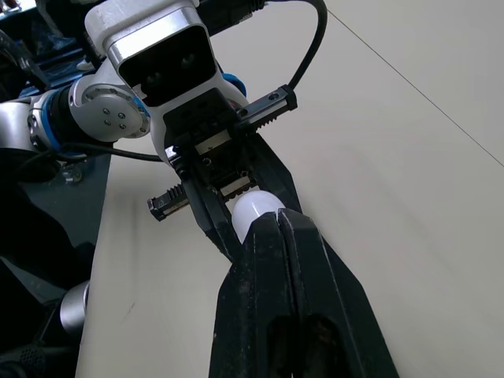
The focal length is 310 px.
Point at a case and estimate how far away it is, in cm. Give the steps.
Pixel: (256, 208)
Edges: (232, 227), (272, 193)
Size in pixels = √((272 - 232)² + (227 - 193)²) = 52 px
Real size ≈ 1.9 cm
Distance = focal length · real size / size in pixels = 310 · 1.9 / 52 = 11.3 cm
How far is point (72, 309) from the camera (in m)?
0.340
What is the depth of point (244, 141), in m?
0.168
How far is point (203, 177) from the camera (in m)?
0.157
